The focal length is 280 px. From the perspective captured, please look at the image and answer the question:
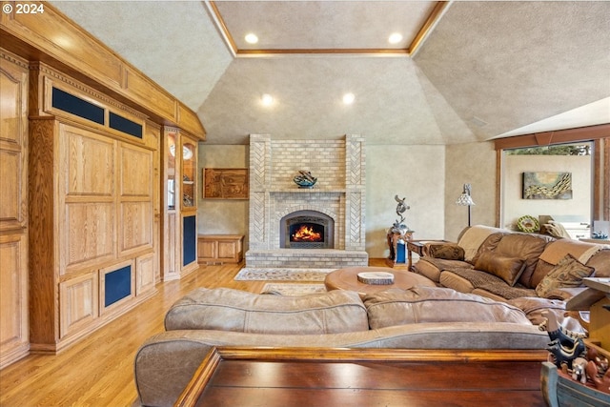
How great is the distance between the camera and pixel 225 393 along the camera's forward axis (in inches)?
28.2

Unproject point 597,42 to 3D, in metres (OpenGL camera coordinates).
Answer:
(2.85, 1.57, -2.70)

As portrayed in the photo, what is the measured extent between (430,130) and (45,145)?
18.5 ft

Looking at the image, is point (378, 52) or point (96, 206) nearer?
point (96, 206)

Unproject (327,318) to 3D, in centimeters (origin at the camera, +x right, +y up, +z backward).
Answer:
(9, -46, -111)

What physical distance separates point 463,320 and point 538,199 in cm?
763

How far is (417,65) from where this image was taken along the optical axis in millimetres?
4012

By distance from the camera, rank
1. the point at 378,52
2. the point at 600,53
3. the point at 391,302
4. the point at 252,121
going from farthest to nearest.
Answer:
the point at 252,121 > the point at 378,52 > the point at 600,53 > the point at 391,302

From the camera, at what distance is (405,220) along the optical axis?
5973 millimetres

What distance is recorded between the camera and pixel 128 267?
10.6ft

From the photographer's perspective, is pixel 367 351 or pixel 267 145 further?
pixel 267 145

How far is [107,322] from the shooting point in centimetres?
286

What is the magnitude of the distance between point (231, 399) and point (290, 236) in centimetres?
520

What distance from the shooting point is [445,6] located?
285 centimetres

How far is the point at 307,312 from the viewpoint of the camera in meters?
1.13

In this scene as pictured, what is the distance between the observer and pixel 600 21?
98.9 inches

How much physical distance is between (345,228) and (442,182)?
236 centimetres

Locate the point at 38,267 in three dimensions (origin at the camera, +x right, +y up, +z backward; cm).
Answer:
(-223, -54, -232)

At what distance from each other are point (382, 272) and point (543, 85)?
3084 millimetres

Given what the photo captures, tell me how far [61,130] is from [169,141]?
2074mm

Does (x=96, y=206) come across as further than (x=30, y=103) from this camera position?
Yes

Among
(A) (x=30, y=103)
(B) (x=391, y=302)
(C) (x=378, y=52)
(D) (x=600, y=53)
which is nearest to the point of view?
(B) (x=391, y=302)

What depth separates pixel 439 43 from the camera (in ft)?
11.1
